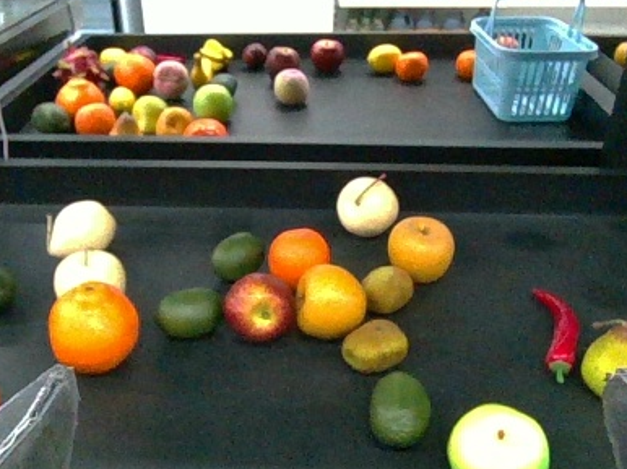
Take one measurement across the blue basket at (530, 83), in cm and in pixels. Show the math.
True size: about 25.7 cm
Edge pixels: (476, 53), (596, 53)
Size in pixels = 596 - 476 = 120 px
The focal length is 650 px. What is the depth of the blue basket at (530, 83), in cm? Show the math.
Depth = focal length * true size / size in pixels = 650 * 25.7 / 120 = 139.2 cm
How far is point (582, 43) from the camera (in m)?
1.40
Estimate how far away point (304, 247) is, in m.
0.83
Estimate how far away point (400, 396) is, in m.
0.61
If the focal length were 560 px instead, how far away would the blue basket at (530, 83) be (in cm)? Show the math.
Depth = focal length * true size / size in pixels = 560 * 25.7 / 120 = 119.9 cm
